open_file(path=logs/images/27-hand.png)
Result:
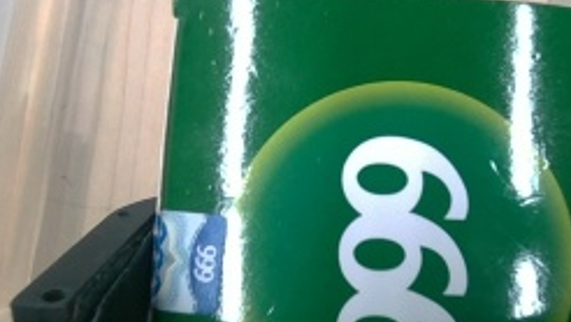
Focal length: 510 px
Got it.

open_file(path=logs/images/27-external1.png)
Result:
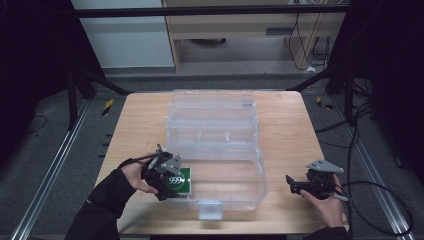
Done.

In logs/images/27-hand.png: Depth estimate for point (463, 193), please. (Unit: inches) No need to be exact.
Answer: 3
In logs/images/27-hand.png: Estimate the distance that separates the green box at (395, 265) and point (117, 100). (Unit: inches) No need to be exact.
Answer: 6
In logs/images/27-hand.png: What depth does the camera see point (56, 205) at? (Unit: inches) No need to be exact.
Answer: 8
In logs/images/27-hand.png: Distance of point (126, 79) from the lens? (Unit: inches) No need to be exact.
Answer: 8
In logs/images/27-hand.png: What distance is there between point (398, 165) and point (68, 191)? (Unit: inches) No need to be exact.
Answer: 6
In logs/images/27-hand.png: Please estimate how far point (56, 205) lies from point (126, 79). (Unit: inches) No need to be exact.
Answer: 2
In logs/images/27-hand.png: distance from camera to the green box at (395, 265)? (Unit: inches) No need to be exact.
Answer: 3
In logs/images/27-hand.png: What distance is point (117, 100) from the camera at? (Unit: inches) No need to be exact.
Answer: 8
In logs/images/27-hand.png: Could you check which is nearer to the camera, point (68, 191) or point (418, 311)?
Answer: point (418, 311)
